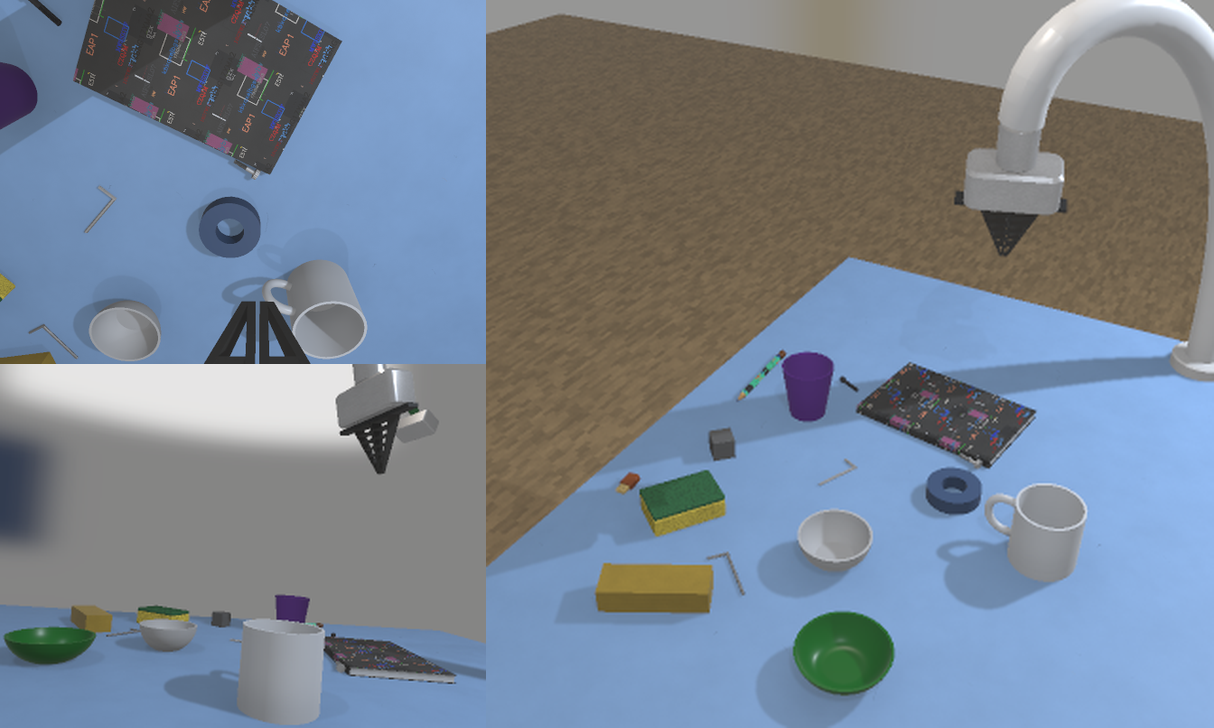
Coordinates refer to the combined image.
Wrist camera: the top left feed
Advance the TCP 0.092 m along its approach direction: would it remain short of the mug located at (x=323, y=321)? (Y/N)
Y
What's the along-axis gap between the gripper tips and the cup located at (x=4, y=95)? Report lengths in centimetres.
22.3 cm
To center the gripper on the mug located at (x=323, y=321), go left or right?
right
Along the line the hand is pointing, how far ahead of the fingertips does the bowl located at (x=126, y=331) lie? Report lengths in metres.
0.206 m
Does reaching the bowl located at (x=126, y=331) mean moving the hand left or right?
left
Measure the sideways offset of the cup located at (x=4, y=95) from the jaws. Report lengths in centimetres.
21.1 cm to the left
